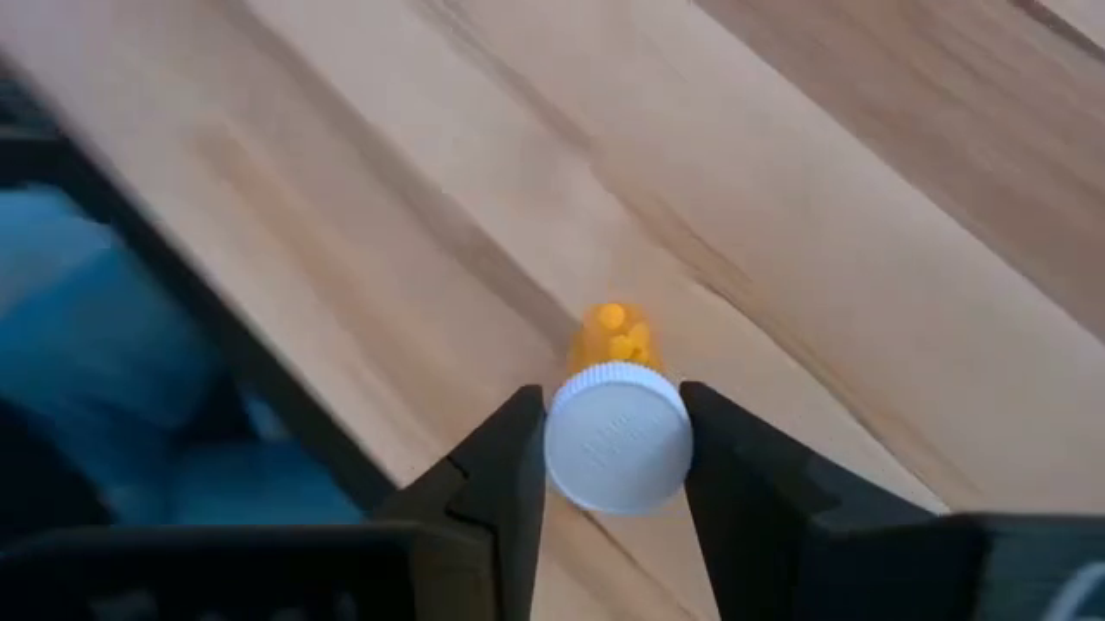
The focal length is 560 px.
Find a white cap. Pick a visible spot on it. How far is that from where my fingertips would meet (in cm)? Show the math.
Where the fingertips would meet: pixel (617, 406), depth ≈ 10.9 cm
White cap: pixel (618, 439), depth ≈ 9.0 cm
Forward = object depth - fingertip depth = 9.0 - 10.9 = -1.9 cm
Right of the fingertips ≈ -0.2 cm
Down from the fingertips ≈ 0.2 cm
Distance = √(forward² + right² + down²) = √((-1.9)² + (-0.2)² + 0.2²) = 1.9 cm
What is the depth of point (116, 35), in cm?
21.4
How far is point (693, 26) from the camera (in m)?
0.147
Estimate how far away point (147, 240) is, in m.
0.226
